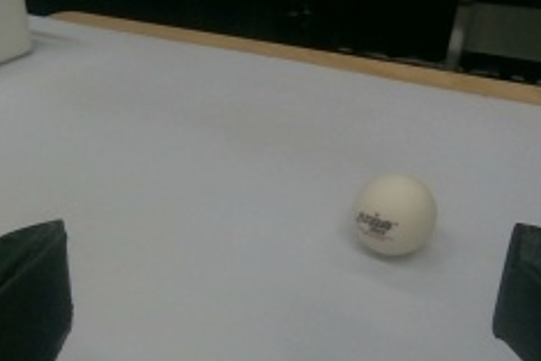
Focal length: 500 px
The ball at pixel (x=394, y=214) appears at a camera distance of 22.8 cm.
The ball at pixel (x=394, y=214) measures 3.8 cm across.
